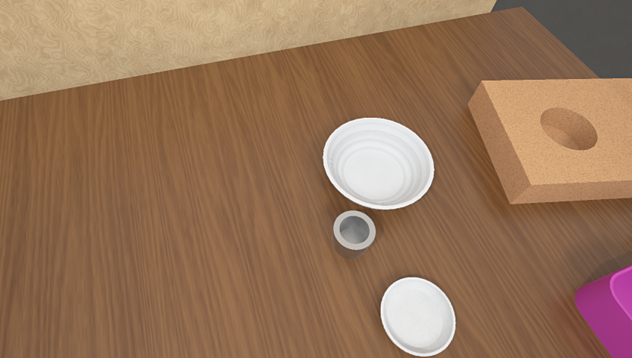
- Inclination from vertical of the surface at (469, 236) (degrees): 90
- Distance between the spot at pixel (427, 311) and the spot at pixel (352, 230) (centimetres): 8
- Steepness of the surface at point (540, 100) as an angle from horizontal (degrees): 0
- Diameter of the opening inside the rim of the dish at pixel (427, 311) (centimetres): 5
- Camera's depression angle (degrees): 58
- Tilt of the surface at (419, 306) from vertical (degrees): 90
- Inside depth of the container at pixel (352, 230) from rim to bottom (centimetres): 2
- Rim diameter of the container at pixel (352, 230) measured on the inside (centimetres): 2
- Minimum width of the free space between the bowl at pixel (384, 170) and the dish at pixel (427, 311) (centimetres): 5
